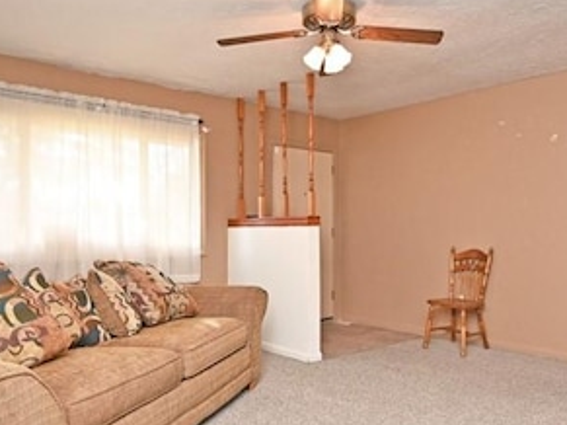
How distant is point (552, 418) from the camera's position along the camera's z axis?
2799 mm

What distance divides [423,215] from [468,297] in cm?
93

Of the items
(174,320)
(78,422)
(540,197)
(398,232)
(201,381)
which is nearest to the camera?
(78,422)

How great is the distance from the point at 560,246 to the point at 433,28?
6.98 feet

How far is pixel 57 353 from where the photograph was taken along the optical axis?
232 cm

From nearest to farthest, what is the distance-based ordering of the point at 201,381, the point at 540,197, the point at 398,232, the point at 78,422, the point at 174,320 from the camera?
the point at 78,422, the point at 201,381, the point at 174,320, the point at 540,197, the point at 398,232

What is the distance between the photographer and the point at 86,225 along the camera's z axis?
4.10 meters

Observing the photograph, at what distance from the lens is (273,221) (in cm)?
434

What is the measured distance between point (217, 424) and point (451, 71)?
312cm

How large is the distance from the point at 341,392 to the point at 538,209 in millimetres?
2326

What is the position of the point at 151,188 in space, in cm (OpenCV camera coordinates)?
(-109, -20, 450)

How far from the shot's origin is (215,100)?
5088 millimetres

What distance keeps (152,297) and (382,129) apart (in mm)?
3381

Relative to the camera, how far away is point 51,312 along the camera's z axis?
2528 mm

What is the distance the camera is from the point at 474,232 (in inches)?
188

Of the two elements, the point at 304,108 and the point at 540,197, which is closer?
the point at 540,197

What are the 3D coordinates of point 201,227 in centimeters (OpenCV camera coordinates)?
(-73, 14, 487)

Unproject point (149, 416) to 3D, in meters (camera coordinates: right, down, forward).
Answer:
(-0.56, 0.86, 2.24)

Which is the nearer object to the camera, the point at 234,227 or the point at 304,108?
the point at 234,227

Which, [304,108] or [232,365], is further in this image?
[304,108]

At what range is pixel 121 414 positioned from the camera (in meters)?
2.07

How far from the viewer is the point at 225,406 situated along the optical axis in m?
3.03

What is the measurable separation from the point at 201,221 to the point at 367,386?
221 cm
